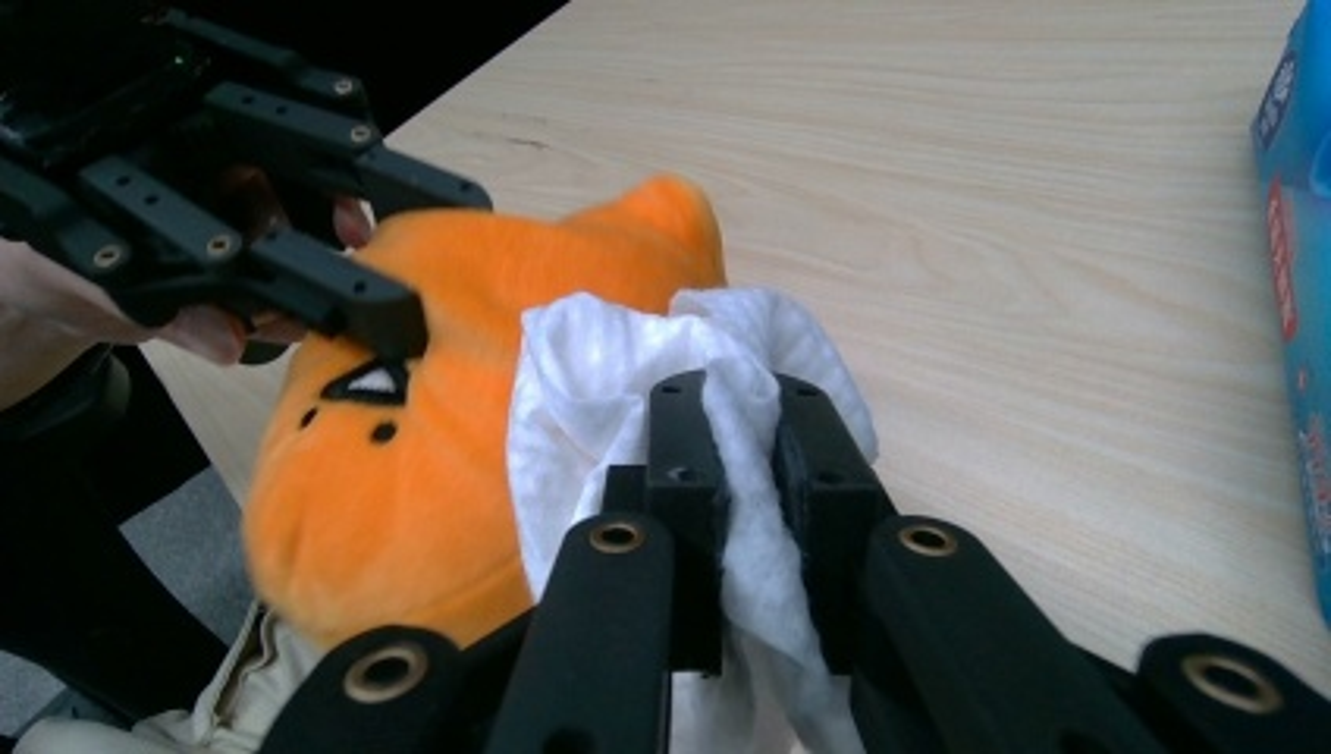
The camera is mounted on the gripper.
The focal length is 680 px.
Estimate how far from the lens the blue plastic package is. 18.5 centimetres.
